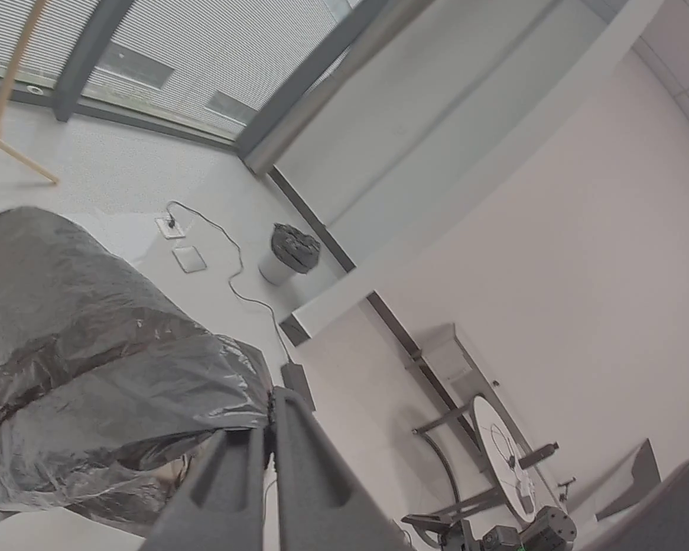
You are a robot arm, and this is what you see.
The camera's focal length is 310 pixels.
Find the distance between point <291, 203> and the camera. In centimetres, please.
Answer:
About 248 centimetres
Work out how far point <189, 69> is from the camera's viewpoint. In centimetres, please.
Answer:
About 129 centimetres
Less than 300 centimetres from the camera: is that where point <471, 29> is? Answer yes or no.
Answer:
Yes
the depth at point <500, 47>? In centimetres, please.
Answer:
About 181 centimetres
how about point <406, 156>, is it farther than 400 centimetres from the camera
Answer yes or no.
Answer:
No
